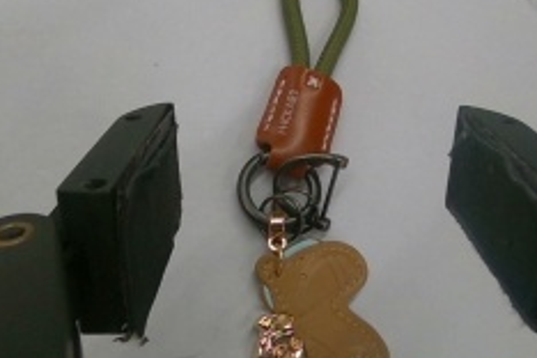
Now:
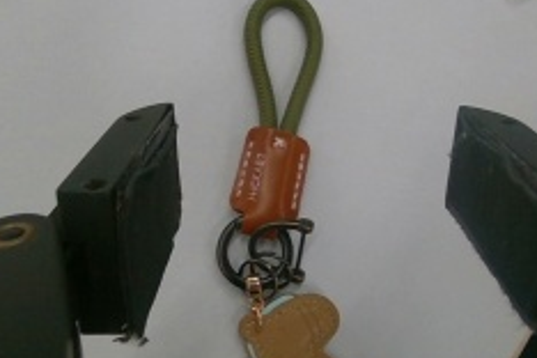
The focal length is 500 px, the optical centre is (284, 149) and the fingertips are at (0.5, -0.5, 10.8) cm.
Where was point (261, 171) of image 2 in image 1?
[292, 107]
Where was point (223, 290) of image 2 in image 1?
[241, 231]
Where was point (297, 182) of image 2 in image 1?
[328, 125]
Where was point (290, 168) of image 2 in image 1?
[322, 109]
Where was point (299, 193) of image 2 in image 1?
[330, 136]
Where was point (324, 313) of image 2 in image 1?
[351, 264]
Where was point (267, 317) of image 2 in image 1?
[287, 261]
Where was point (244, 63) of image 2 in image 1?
[278, 13]
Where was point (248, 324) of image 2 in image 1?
[267, 265]
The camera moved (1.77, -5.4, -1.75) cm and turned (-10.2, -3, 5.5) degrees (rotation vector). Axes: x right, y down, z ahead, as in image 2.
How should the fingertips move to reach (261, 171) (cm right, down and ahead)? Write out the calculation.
Match in image 1: (292, 107)
Lens distortion: small
Without the rotation = (292, 107) rotated by (10.2, 3, -5.5) degrees = (310, 13)
Shift in y = 13 − 171 = -158 px
Pixels from centre = 13 − 149 = -136 px
Depth = (focal length × move down − pixels from centre × move ahead) ÷ shift = (500 × (-5.4) − (-136) × (-1.75)) ÷ (-158) = (-2700 − 238) ÷ (-158) = -2938 ÷ (-158) = 18.6 cm
Right of the camera = (x − centre x) × depth ÷ focal length = (261 − 284) × 18.6 ÷ 500 = -0.9 cm
Down from the camera = (y − centre y) × depth ÷ focal length = (171 − 149) × 18.6 ÷ 500 = 0.8 cm
From the fingertips = (right, down, depth) − fingertips = (-0.9, 0.8, 18.6) − (0.5, -0.5, 10.8) = (-1.4, 1.3, 7.8) cm
Would closing now pinch that exact spot? no
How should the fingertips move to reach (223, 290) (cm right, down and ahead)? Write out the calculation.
Match in image 1: (241, 231)
Lens distortion: small
Without the rotation = (241, 231) rotated by (10.2, 3, -5.5) degrees = (271, 144)
Shift in y = 144 − 290 = -146 px
Pixels from centre = 144 − 149 = -5 px
Depth = (focal length × move down − pixels from centre × move ahead) ÷ shift = (500 × (-5.4) − (-5) × (-1.75)) ÷ (-146) = (-2700 − 8.75) ÷ (-146) = -2708.75 ÷ (-146) = 18.6 cm
Right of the camera = (x − centre x) × depth ÷ focal length = (223 − 284) × 18.6 ÷ 500 = -2.3 cm
Down from the camera = (y − centre y) × depth ÷ focal length = (290 − 149) × 18.6 ÷ 500 = 5.2 cm
From the fingertips = (right, down, depth) − fingertips = (-2.3, 5.2, 18.6) − (0.5, -0.5, 10.8) = (-2.8, 5.7, 7.8) cm
Would closing now pinch that exact spot? no
